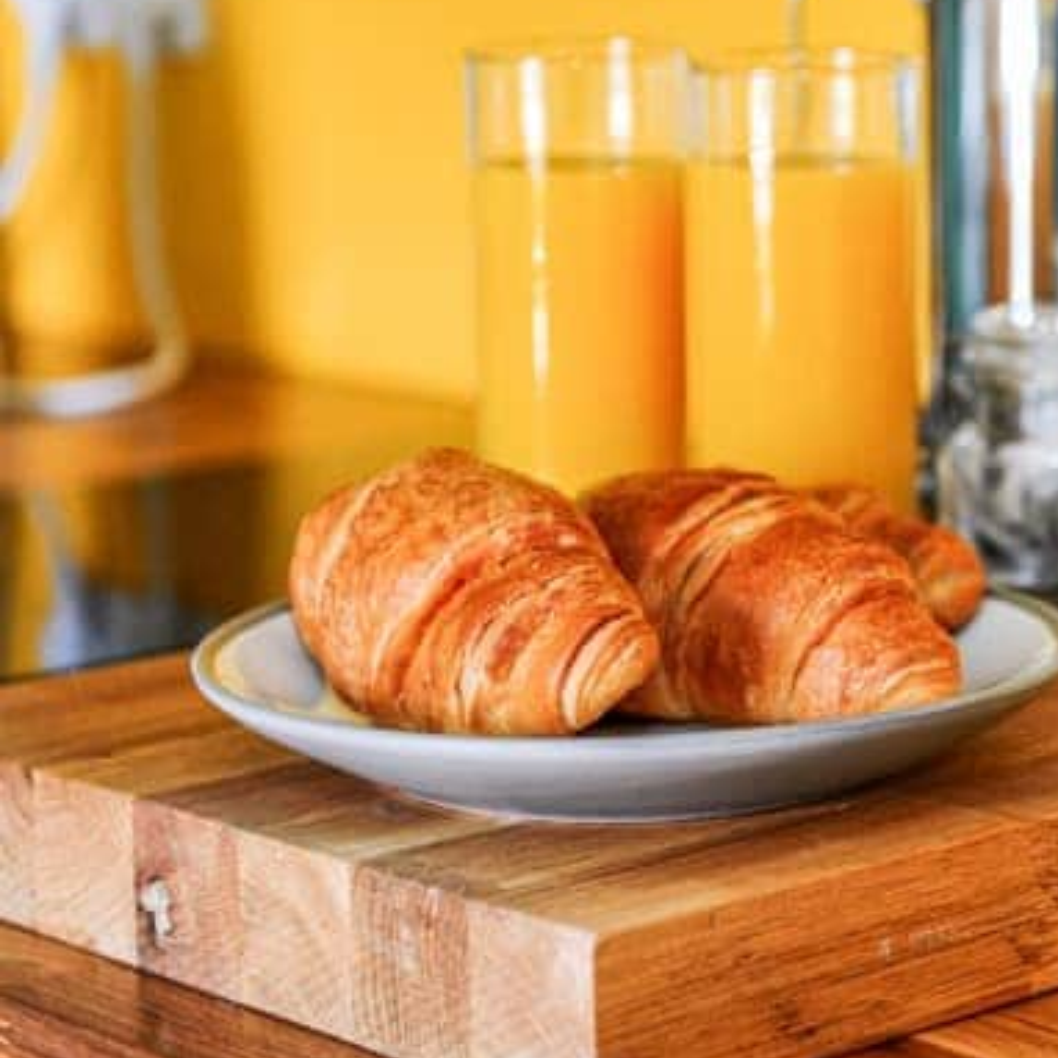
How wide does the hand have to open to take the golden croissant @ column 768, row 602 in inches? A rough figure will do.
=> 2
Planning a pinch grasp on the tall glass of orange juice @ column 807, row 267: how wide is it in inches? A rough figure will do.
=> 3
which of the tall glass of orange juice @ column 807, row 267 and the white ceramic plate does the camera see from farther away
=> tall glass of orange juice
